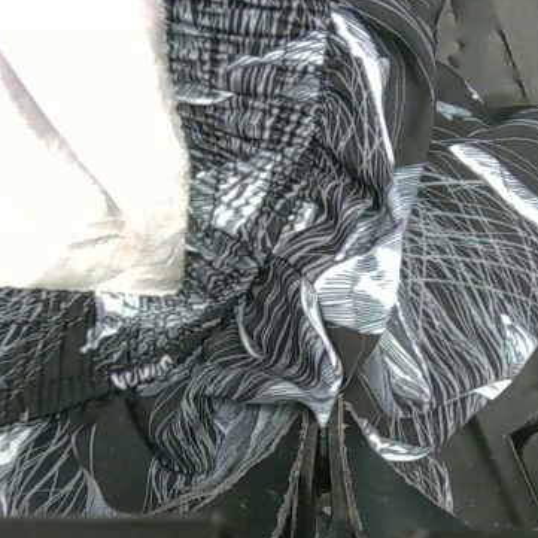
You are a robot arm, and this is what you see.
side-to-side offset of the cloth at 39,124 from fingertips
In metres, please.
left: 0.076

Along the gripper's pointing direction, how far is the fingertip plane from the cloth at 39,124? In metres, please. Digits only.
0.062

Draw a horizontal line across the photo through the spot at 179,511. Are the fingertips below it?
no

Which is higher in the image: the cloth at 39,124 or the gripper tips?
the cloth at 39,124

